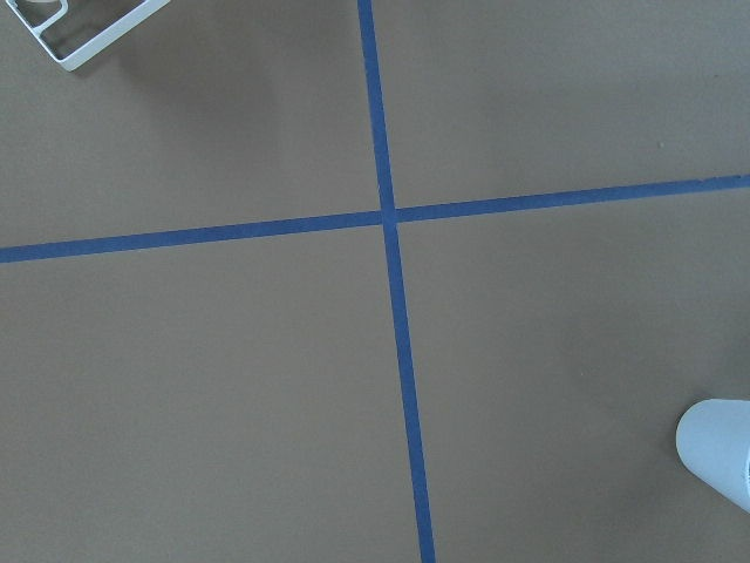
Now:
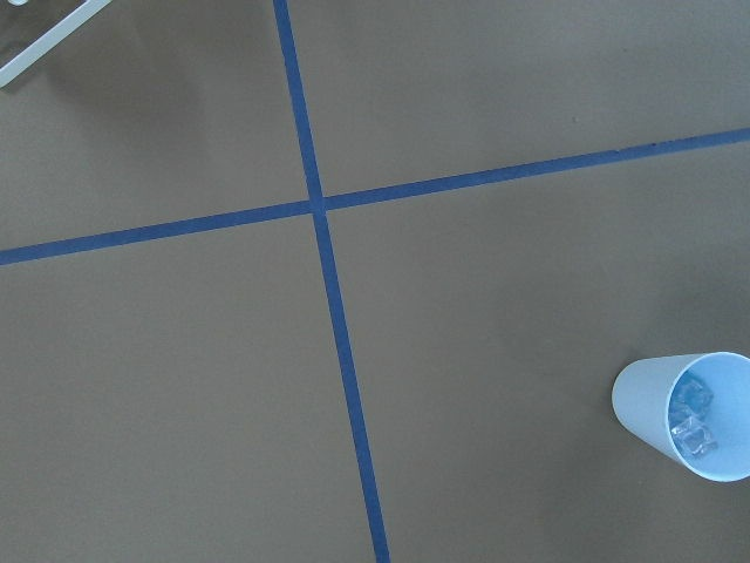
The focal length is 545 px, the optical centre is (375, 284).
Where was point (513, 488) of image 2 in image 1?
[568, 522]
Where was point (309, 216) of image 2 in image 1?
[380, 227]
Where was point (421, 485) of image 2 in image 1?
[475, 512]
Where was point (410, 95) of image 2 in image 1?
[492, 108]
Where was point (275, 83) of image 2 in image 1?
[354, 86]
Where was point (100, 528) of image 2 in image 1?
[146, 533]
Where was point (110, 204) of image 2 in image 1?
[177, 201]
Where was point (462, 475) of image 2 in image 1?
[517, 505]
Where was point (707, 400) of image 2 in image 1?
out of view
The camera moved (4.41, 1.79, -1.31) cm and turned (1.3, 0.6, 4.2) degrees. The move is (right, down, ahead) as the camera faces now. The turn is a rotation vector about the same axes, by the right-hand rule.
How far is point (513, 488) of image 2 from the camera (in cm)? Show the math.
In image 1: (568, 522)
Lens distortion: small
Without the rotation = (568, 522) rotated by (-1.3, -0.6, -4.2) degrees = (581, 521)
Shift in x = 581 - 513 = 68 px
Pixels from centre = 581 - 375 = 206 px
Depth = (focal length * move right - pixels from centre * move ahead) / shift = (545 * 4.41 - 206 * (-1.31)) / 68 = (2403.45 - (-269.86)) / 68 = 2673.31 / 68 = 39.3 cm
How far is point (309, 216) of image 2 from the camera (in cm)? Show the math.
In image 1: (380, 227)
Lens distortion: small
Without the rotation = (380, 227) rotated by (-1.3, -0.6, -4.2) degrees = (371, 239)
Shift in x = 371 - 309 = 62 px
Pixels from centre = 371 - 375 = -4 px
Depth = (focal length * move right - pixels from centre * move ahead) / shift = (545 * 4.41 - (-4) * (-1.31)) / 62 = (2403.45 - 5.24) / 62 = 2398.21 / 62 = 38.7 cm
